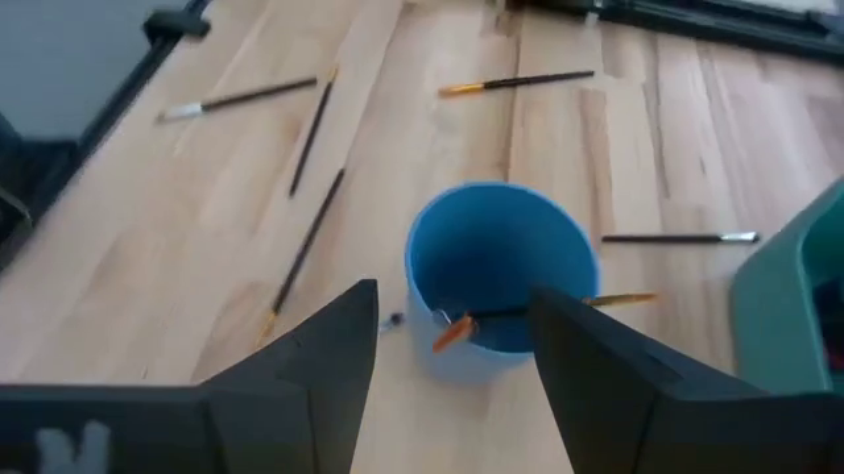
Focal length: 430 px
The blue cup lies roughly 5 inches from the fingertips.
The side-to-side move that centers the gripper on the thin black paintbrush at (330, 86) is 4 inches left.
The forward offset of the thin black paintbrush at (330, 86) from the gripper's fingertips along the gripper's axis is 13 inches.
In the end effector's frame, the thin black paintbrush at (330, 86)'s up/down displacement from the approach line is 2 inches up.
